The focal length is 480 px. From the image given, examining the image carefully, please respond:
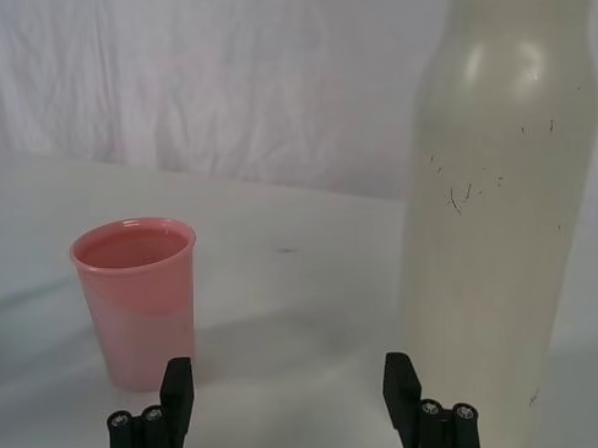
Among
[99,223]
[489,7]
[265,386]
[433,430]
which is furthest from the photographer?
[99,223]

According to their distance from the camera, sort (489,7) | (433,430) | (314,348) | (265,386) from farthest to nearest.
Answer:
(314,348)
(265,386)
(489,7)
(433,430)

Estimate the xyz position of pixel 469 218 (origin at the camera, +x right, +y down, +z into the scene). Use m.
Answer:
(0.065, -0.002, 0.189)

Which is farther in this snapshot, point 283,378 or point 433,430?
point 283,378

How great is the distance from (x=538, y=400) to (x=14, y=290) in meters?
0.40

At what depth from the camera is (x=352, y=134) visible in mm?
612

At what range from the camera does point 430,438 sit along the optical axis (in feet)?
0.47

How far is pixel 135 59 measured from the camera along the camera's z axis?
2.330ft

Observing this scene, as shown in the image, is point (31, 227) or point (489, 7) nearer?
point (489, 7)

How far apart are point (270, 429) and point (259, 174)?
478 millimetres

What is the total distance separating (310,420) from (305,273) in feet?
0.53

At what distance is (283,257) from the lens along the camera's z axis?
43.8 centimetres

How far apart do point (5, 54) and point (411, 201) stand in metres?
0.89

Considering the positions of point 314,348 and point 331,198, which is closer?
point 314,348

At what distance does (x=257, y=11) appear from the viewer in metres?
0.60

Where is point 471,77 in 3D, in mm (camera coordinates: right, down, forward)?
(61, -52, 174)

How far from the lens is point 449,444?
14.5cm

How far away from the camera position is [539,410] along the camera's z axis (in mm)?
269

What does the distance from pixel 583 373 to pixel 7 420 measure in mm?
335

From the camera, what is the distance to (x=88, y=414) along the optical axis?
0.868 ft

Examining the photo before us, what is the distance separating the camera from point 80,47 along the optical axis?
0.75 m

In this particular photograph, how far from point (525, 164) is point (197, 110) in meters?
0.59

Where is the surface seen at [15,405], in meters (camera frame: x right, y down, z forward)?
(-0.165, 0.106, 0.272)
